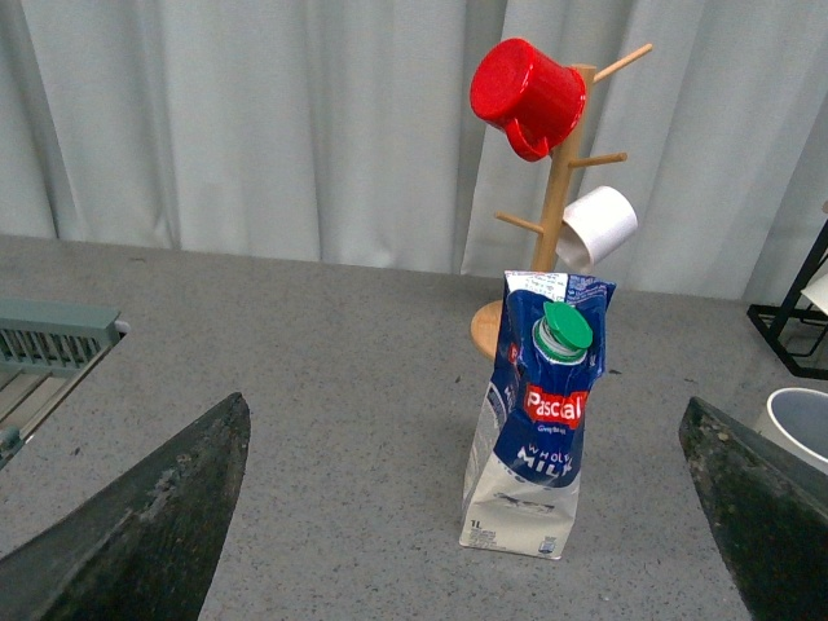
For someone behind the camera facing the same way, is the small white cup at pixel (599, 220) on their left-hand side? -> no
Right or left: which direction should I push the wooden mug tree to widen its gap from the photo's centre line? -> right
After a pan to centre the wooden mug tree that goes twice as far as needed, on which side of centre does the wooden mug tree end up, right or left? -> left
